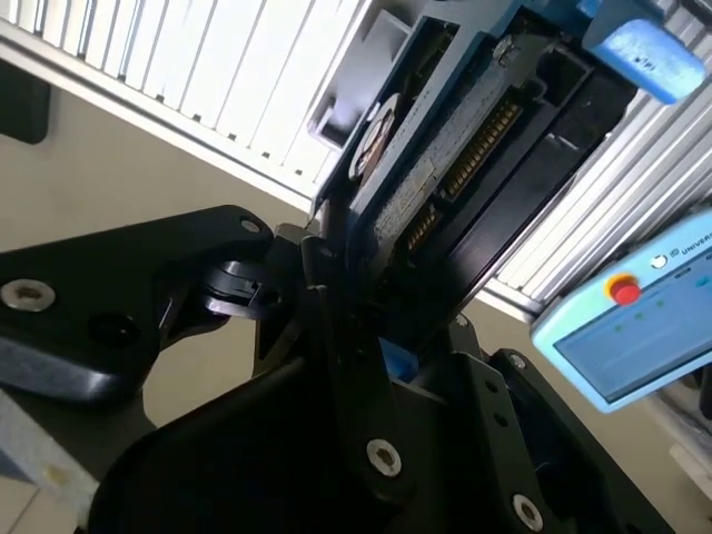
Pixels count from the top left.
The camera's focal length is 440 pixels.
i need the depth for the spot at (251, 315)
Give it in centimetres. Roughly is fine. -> 11
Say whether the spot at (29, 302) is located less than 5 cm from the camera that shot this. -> nope
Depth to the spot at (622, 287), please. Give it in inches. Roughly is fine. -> 20
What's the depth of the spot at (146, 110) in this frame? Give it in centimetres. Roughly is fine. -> 47
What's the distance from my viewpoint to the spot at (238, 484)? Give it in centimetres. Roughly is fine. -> 6
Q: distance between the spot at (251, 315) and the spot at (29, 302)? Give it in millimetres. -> 52
